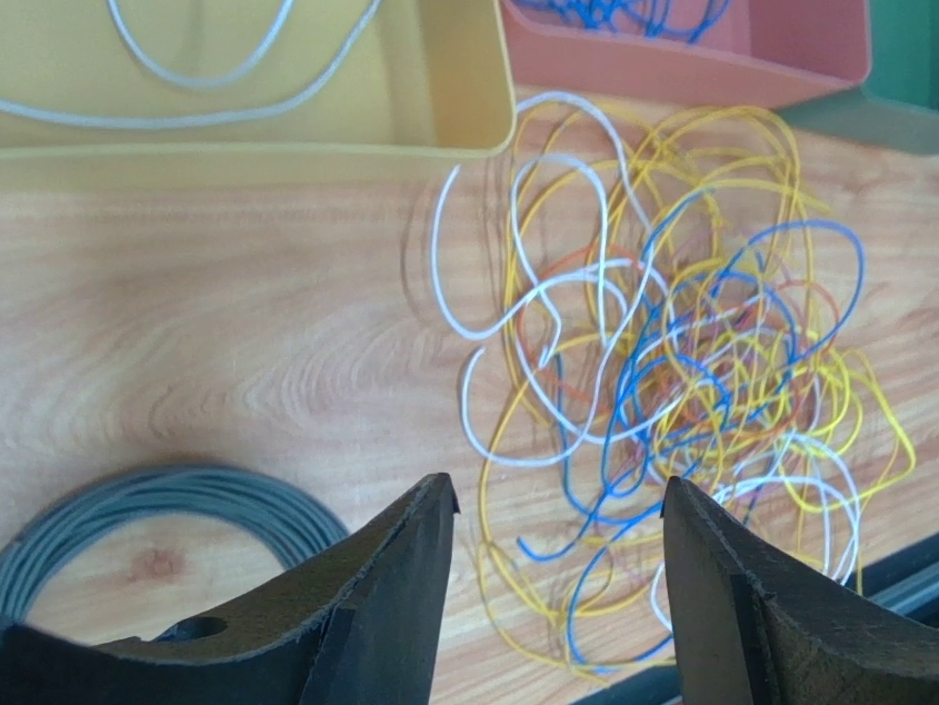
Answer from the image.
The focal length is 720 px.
(1) If a curtain were drawn across the photo starting from the right edge, would the coil seen at [158, 500] be hidden before the centre is?
Solution: no
(2) Which vertical rule-of-thirds line is the coil seen at [158, 500] nearer to: right or left?
Solution: left
